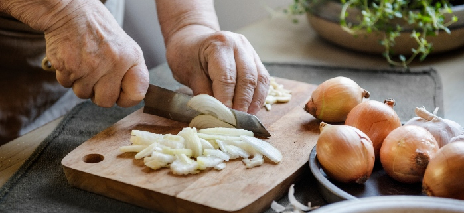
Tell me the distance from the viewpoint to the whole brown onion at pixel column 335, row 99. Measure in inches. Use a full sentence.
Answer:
Relative to the camera, the whole brown onion at pixel column 335, row 99 sits at a depth of 37.8 in.
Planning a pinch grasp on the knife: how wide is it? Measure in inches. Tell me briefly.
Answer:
For the knife, the width is 1.4 in.
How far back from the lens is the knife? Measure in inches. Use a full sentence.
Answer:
In camera coordinates, the knife has a depth of 39.1 in.
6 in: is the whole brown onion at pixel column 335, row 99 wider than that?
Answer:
no
